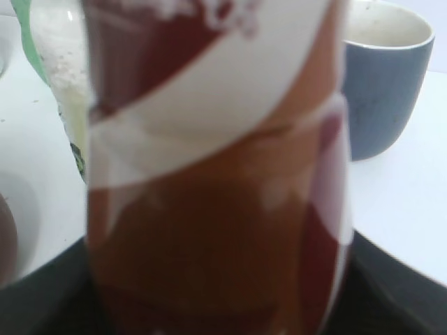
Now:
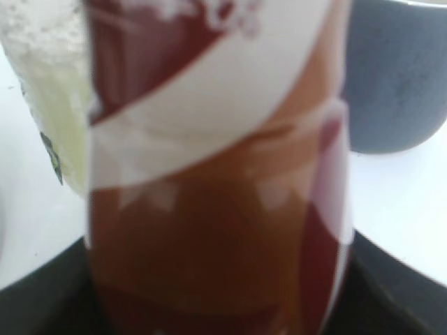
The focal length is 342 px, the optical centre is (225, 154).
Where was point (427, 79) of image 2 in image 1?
[379, 102]
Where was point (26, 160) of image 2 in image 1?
[53, 163]
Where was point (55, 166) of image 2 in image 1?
[80, 169]
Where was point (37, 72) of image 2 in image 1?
[73, 100]
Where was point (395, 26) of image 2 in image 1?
[351, 62]
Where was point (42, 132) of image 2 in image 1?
[72, 143]
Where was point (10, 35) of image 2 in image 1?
[55, 74]
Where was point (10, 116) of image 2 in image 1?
[37, 126]
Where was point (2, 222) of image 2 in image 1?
[37, 214]
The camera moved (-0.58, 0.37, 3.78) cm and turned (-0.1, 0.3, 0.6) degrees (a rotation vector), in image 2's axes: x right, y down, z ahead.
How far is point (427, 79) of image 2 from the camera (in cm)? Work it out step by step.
Same point in image 1: (379, 102)
Lens distortion: small
Corrected for the turn = (379, 102) rotated by (0.1, -0.3, -0.6) degrees = (376, 100)
Parallax in x = 376 - 427 = -51 px
Pixels from centre = 376 - 225 = 151 px
Depth = (focal length * move right - pixels from centre * move ahead) / parallax = (342 * (-0.58) - 151 * 3.78) / (-51) = (-198.36 - 570.78) / (-51) = -769.14 / (-51) = 15.1 cm
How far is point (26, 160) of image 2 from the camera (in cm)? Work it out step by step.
Same point in image 1: (53, 163)
Lens distortion: small
Corrected for the turn = (53, 163) rotated by (0.1, -0.3, -0.6) degrees = (51, 164)
Parallax in x = 51 - 26 = 25 px
Pixels from centre = 51 - 225 = -174 px
Depth = (focal length * move right - pixels from centre * move ahead) / parallax = (342 * (-0.58) - (-174) * 3.78) / 25 = (-198.36 - (-657.72)) / 25 = 459.36 / 25 = 18.4 cm
